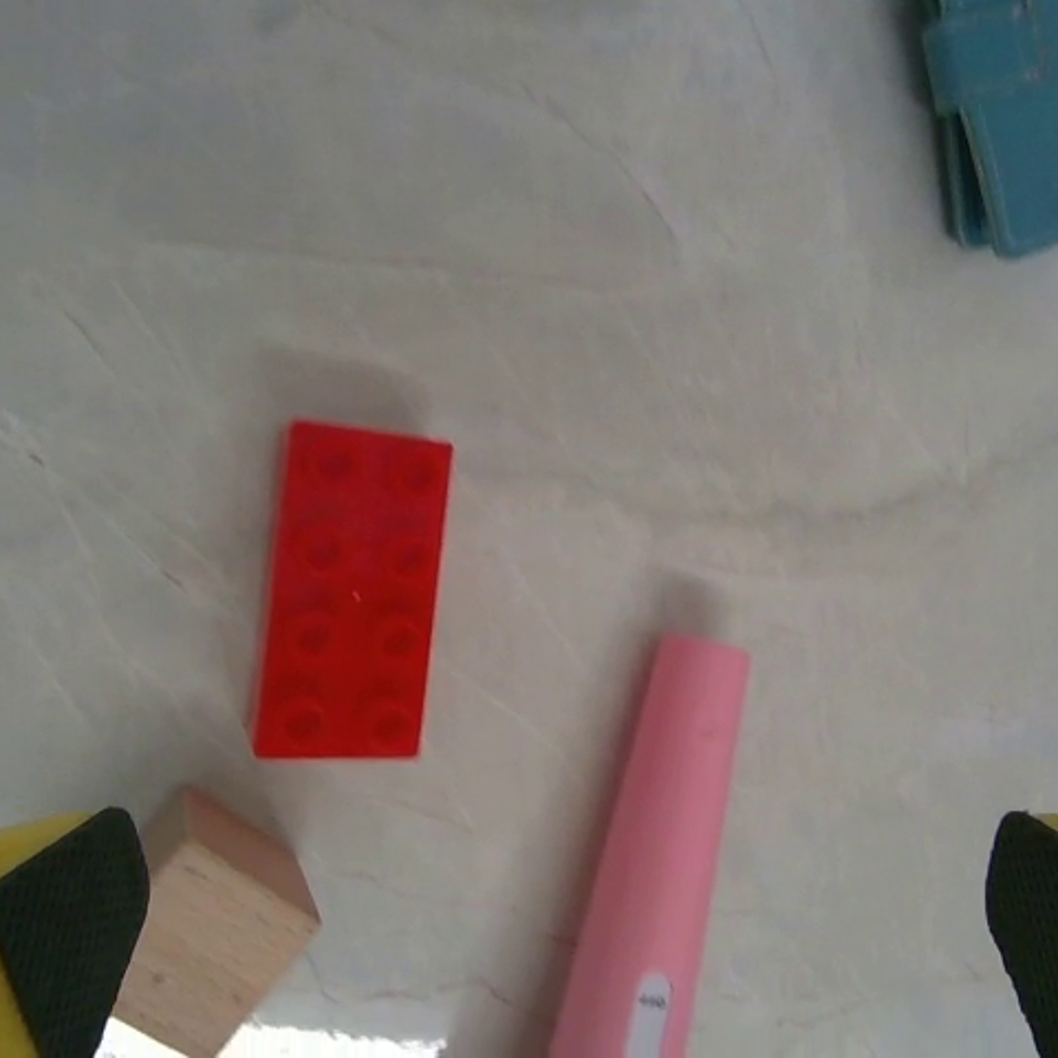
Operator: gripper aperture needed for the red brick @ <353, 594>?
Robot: 31 millimetres
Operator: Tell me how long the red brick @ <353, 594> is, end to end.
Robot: 63 millimetres
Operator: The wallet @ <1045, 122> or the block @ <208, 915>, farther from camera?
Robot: the wallet
